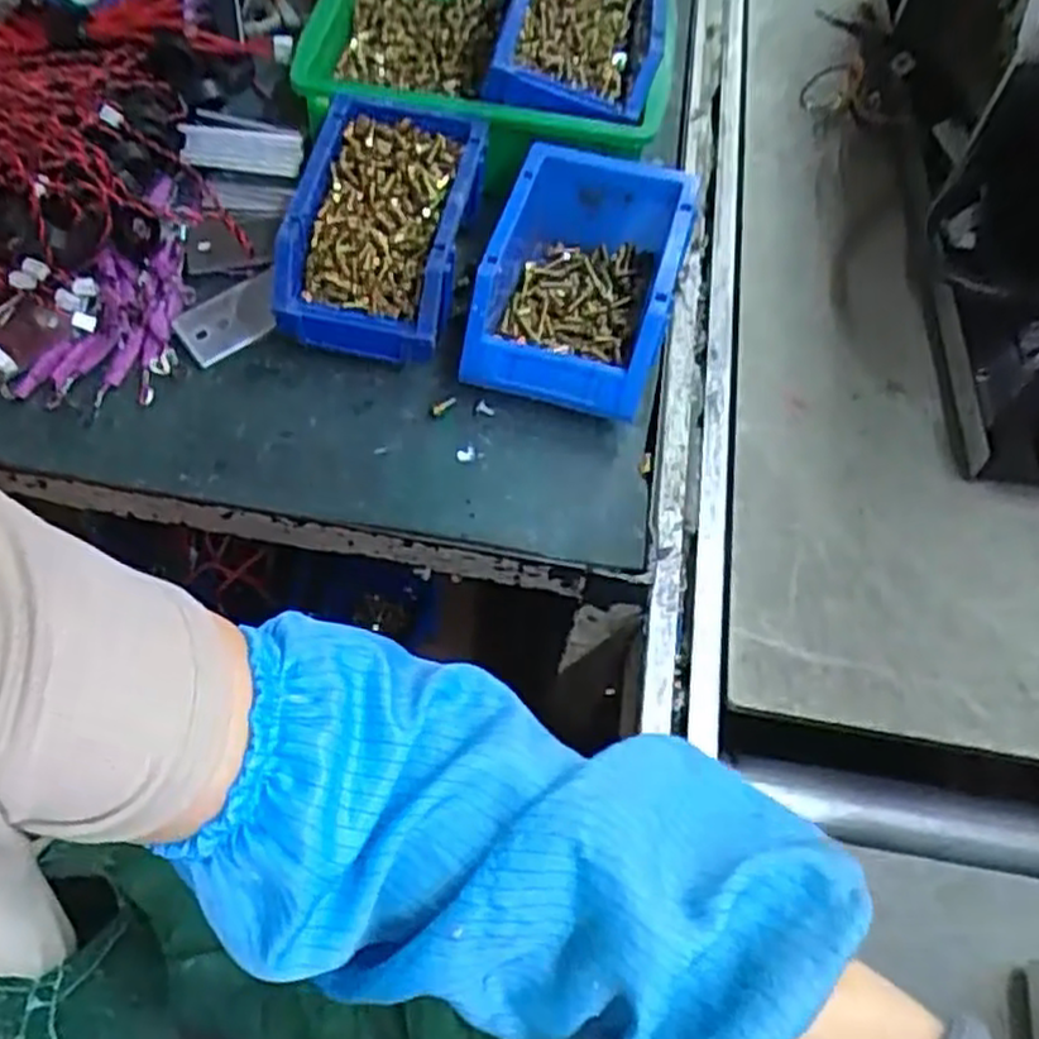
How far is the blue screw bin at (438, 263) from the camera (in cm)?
56.7
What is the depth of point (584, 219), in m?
0.521
